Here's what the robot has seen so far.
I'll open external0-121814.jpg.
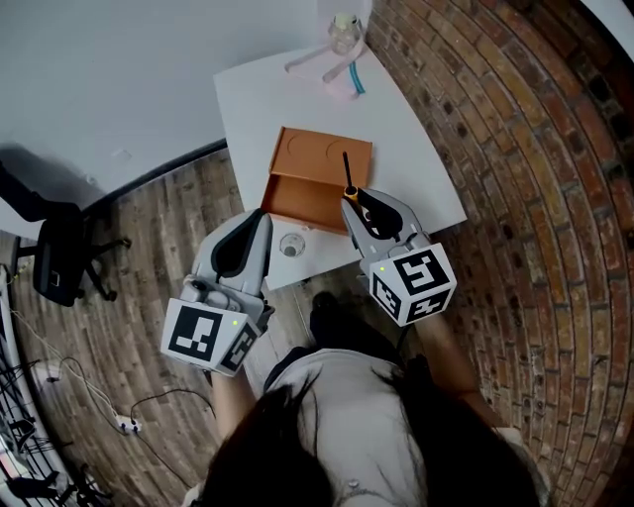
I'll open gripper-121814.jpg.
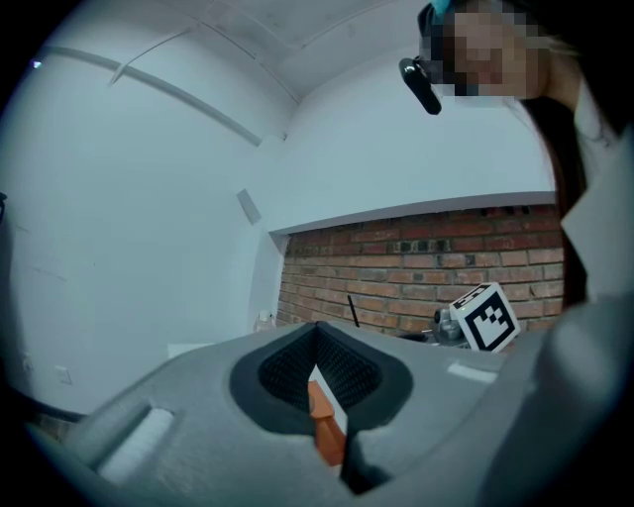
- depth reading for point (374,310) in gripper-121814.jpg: 57.1 centimetres
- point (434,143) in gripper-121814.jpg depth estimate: 40.1 centimetres
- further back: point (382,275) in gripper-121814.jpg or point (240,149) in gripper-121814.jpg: point (240,149) in gripper-121814.jpg
